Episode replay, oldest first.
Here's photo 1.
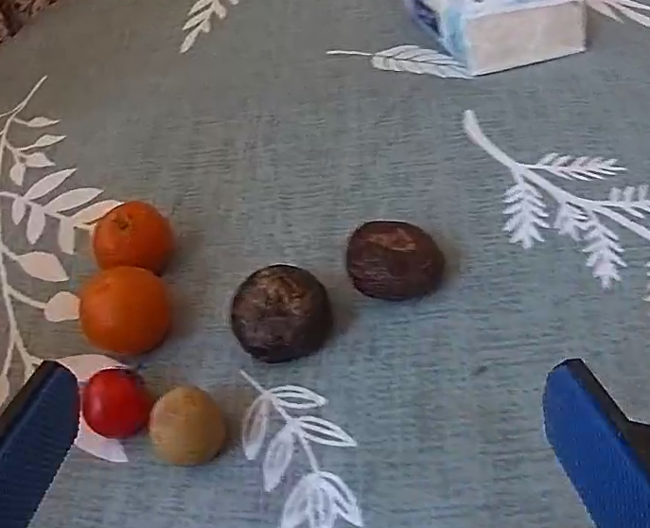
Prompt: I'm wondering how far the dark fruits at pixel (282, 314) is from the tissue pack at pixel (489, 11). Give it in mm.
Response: around 230 mm

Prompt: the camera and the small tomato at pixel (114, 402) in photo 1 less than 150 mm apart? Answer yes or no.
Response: no

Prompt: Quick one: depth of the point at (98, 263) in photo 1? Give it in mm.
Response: around 265 mm

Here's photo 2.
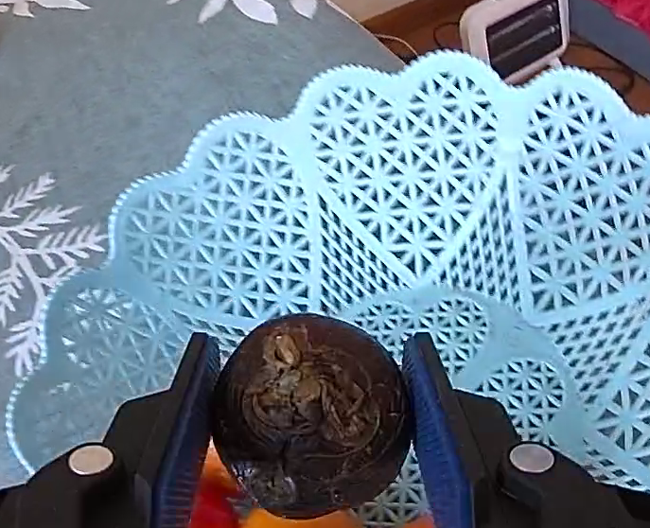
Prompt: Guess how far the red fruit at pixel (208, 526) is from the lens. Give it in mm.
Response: around 143 mm

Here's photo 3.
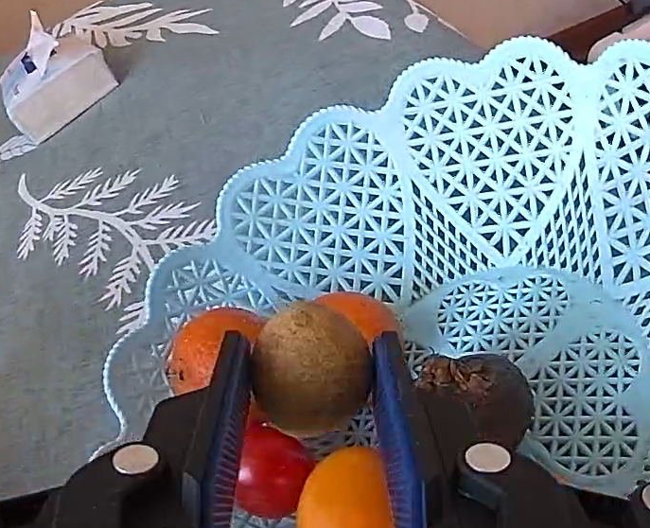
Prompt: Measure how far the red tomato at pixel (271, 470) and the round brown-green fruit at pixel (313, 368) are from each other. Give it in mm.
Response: around 58 mm

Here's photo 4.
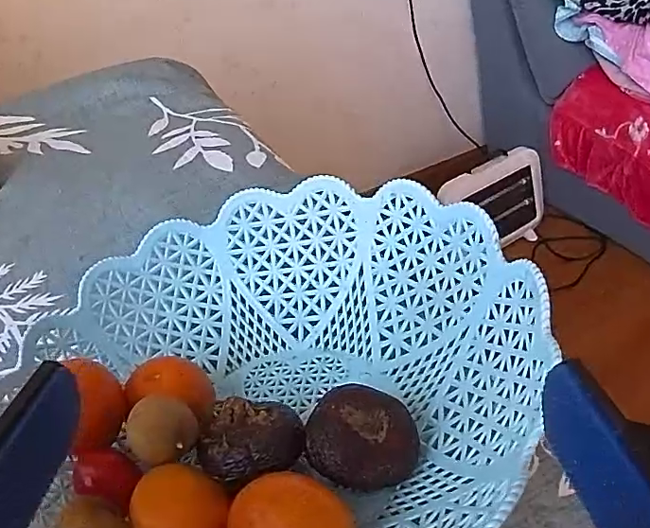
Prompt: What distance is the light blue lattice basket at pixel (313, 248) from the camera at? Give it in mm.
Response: around 275 mm

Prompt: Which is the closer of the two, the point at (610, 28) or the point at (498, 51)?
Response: the point at (610, 28)

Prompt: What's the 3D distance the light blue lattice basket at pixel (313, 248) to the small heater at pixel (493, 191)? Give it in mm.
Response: around 1181 mm

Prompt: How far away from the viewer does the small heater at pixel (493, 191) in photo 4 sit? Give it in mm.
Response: around 1368 mm

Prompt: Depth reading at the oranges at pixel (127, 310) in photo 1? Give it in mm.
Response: around 227 mm

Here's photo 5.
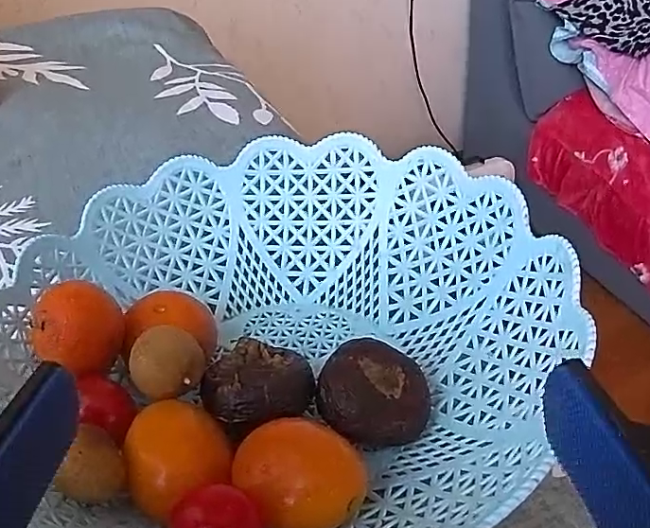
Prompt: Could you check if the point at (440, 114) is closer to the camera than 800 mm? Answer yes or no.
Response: no

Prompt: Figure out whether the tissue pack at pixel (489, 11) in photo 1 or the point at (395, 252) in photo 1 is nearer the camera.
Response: the point at (395, 252) in photo 1

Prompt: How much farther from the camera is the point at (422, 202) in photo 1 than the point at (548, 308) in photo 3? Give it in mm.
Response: 99 mm

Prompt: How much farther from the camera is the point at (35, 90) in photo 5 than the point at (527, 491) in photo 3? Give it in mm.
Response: 419 mm

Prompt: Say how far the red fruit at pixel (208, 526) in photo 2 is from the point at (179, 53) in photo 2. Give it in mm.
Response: around 270 mm

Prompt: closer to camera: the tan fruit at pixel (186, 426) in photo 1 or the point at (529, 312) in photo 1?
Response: the tan fruit at pixel (186, 426) in photo 1

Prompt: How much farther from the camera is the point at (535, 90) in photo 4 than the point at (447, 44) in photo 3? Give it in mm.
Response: 1123 mm

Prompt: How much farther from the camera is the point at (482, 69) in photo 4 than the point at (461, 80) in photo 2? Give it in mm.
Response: 1410 mm

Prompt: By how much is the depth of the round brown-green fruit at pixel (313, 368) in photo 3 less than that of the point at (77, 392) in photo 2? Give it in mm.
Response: 57 mm

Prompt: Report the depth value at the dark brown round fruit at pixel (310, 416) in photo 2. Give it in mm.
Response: around 103 mm

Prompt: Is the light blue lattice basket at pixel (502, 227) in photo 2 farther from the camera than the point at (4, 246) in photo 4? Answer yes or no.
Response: no

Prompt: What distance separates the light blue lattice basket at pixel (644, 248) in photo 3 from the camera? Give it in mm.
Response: around 166 mm

